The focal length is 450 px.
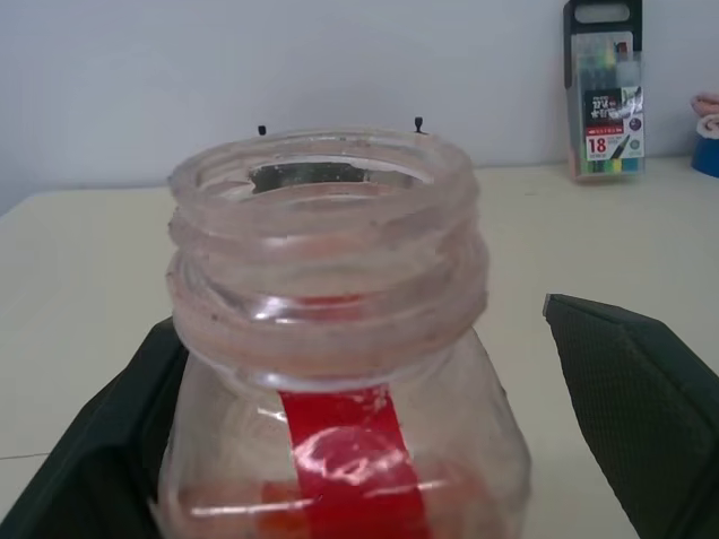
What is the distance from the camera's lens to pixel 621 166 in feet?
1.586

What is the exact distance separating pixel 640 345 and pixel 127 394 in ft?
0.261

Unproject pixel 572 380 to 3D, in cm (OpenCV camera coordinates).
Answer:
(4.2, 2.2, 8.8)

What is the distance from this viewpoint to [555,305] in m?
0.096

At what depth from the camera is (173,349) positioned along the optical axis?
0.240 feet

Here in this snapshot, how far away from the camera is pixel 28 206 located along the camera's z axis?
496 mm

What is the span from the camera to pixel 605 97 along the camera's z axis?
18.87 inches

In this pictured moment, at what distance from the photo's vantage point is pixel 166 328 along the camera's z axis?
7.8cm

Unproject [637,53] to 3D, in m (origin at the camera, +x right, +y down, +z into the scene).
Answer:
(0.306, -0.238, 0.486)

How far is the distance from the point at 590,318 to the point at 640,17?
0.559m

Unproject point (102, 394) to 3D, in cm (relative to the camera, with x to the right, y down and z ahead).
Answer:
(-3.9, 1.9, 6.7)

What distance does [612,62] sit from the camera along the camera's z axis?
0.484m

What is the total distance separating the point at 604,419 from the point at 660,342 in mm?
16

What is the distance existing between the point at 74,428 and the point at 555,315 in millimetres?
90

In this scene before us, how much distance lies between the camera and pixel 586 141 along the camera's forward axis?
482 mm

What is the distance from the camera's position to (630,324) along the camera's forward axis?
0.245 feet

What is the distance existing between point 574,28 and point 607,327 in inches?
20.91

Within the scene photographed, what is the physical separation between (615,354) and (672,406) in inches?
0.56
